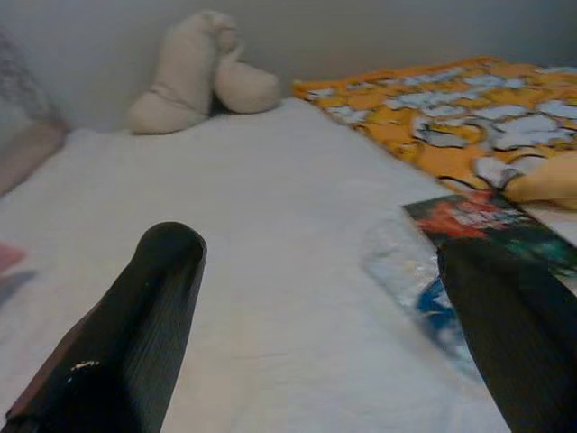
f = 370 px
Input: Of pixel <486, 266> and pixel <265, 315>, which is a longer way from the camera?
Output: pixel <265, 315>
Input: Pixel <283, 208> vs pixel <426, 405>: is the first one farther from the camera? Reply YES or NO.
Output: YES
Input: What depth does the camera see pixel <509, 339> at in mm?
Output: 72 mm
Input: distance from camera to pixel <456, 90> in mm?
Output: 1022 mm
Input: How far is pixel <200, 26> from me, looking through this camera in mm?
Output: 1035 mm
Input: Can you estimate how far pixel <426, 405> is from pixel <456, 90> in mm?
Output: 955 mm
